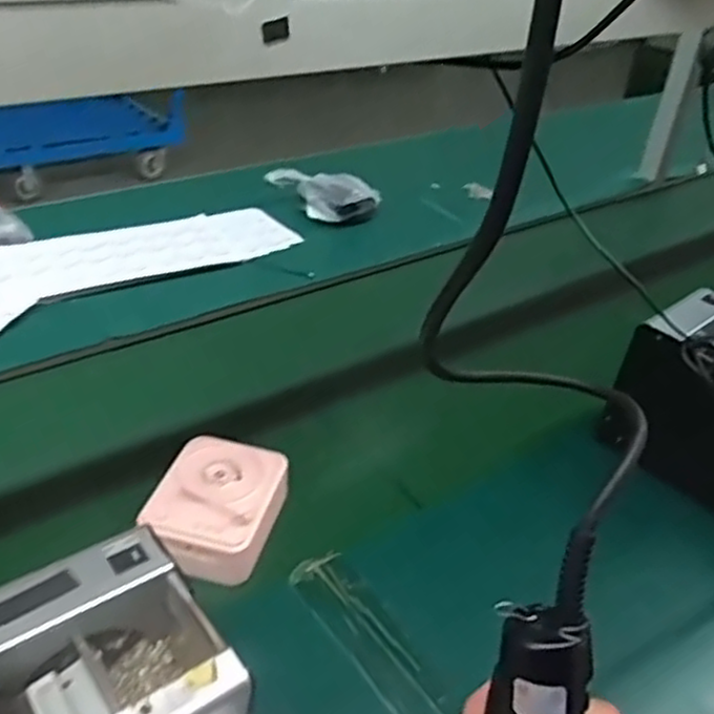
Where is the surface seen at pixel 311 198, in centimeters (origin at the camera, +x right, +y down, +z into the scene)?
(-7.3, -24.9, 120.8)

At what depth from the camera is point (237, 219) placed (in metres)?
1.237

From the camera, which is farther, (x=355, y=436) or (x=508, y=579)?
(x=355, y=436)

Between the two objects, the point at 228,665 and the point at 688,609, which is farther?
the point at 688,609

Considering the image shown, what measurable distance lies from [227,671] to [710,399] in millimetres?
498

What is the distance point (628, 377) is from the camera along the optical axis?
2.510 ft

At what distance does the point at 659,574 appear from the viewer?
786mm

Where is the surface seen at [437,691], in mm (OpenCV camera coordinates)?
(57, 241, 553)

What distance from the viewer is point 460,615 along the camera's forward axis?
0.727 m

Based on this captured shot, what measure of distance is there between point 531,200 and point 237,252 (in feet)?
1.643

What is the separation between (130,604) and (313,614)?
0.187m

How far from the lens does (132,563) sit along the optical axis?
43.4 centimetres

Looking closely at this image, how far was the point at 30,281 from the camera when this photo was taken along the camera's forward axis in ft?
3.129

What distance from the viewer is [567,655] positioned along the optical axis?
321mm

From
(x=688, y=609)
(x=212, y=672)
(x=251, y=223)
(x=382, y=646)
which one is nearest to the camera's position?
(x=212, y=672)

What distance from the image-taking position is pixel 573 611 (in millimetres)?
323

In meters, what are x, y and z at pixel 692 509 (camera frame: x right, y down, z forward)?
(0.325, 0.149, 0.756)

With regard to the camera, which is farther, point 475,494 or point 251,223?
point 251,223

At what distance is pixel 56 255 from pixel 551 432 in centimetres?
69.4

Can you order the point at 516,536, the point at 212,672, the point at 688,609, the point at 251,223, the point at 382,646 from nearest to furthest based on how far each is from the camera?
the point at 212,672 < the point at 382,646 < the point at 516,536 < the point at 688,609 < the point at 251,223

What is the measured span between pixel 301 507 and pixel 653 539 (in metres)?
0.357

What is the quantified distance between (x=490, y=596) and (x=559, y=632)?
1.328 feet

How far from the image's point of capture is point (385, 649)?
0.577 m
